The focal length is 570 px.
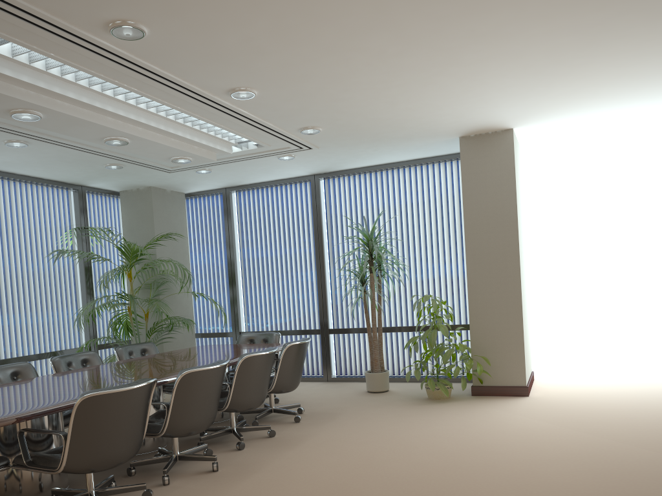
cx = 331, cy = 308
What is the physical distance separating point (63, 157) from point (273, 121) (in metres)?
2.61

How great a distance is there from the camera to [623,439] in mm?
4644

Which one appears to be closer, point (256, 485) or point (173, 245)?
point (256, 485)

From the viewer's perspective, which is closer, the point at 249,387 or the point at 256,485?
the point at 256,485

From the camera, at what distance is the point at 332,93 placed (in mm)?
4876

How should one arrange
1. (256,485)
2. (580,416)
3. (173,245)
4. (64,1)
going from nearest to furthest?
1. (64,1)
2. (256,485)
3. (580,416)
4. (173,245)

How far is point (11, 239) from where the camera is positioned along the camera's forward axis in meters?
7.08

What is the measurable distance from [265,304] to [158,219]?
204 cm

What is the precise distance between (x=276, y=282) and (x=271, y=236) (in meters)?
0.72

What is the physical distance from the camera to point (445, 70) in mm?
4492

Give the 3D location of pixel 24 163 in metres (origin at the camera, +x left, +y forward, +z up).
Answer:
(3.53, 6.58, 1.67)

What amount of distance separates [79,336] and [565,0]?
23.4 feet

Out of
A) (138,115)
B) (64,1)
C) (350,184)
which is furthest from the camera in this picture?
(350,184)

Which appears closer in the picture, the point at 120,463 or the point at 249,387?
the point at 120,463

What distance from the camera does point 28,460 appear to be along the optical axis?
3645 mm

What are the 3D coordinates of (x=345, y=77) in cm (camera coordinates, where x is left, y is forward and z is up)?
(-11, 450, 183)

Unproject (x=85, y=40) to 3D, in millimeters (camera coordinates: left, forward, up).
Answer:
(1541, 3572, 1682)

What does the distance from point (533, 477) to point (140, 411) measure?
8.82 ft

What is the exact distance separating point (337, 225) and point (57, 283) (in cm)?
395

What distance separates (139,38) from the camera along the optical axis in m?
3.56

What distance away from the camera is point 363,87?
15.6ft

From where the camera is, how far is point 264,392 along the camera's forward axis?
530cm

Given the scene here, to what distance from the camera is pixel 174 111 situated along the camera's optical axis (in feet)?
17.0
